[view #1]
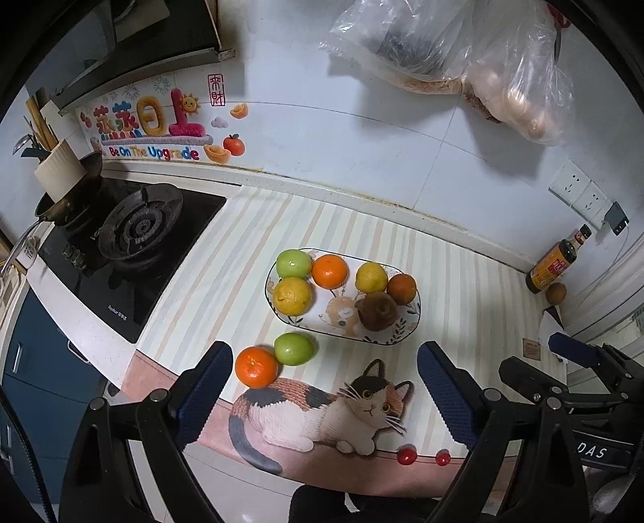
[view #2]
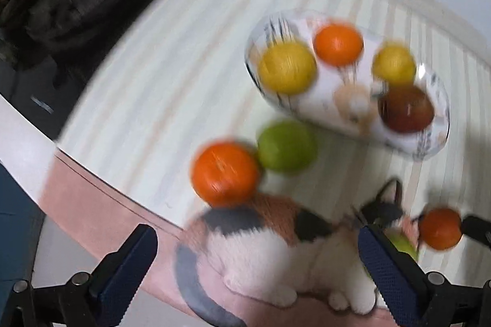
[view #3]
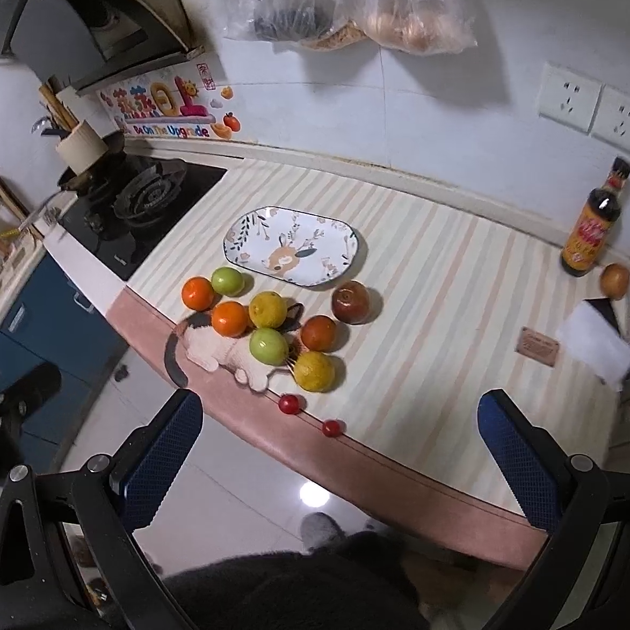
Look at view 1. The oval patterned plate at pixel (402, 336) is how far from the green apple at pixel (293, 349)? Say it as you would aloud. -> eighteen centimetres
